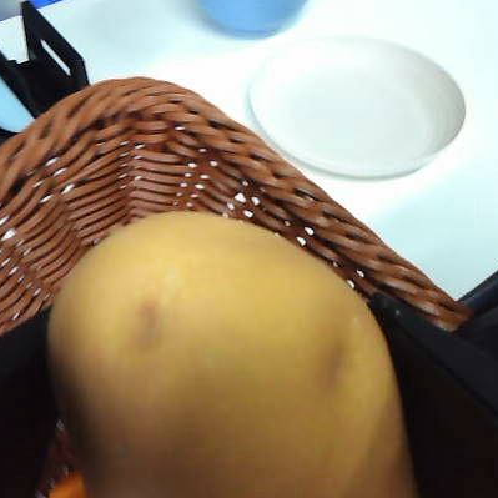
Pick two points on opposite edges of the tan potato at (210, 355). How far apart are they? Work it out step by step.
True span ≈ 6.2 cm
Endpoints: (50, 355), (390, 355)
Apparent span = 390 - 50 = 340 px
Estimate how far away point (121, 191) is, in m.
0.33
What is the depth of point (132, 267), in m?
0.10
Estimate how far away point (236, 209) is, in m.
0.32
